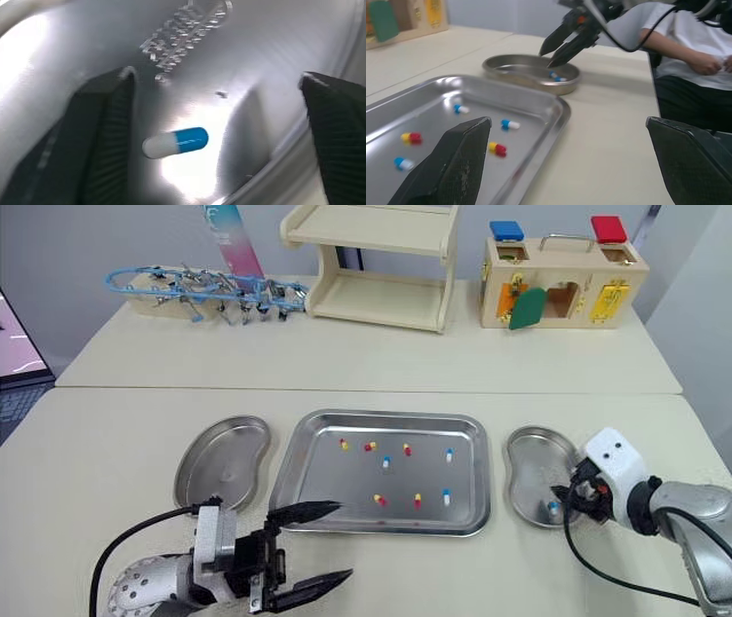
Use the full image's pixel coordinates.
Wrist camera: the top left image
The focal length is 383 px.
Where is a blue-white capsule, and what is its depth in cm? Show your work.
Pixel: (175, 142)
Edge pixels: (142, 149), (208, 136)
Apparent size = √((208 - 142)² + (149 - 136)²) = 67 px
True size ≈ 2.2 cm
Depth = focal length × true size / apparent size = 383 × 2.2 / 67 = 12.6 cm
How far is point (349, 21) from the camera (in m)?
0.14
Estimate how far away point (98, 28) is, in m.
0.13
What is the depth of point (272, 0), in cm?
14.6
